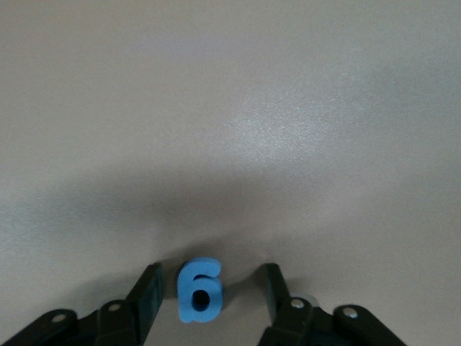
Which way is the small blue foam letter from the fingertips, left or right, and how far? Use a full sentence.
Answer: Seen from the wrist camera, the small blue foam letter is offset from the fingertips by 0.6cm to the left.
